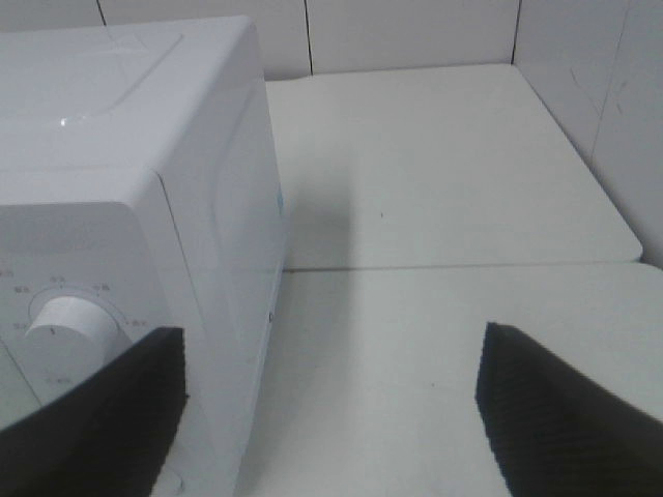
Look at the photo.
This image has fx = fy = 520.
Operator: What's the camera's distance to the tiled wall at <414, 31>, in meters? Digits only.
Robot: 0.984
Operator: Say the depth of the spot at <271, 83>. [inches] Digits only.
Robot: 42.3
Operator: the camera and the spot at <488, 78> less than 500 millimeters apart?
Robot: No.
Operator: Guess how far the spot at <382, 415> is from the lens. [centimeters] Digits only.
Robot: 41.5
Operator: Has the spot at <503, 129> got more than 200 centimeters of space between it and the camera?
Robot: No.
